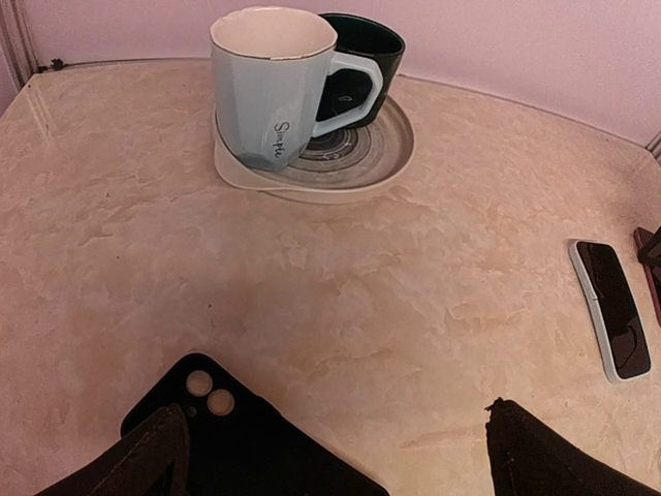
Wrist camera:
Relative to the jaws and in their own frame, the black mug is 3.1 cm to the right, 13.4 cm up and 30.4 cm forward.
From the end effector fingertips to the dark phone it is 33.7 cm.
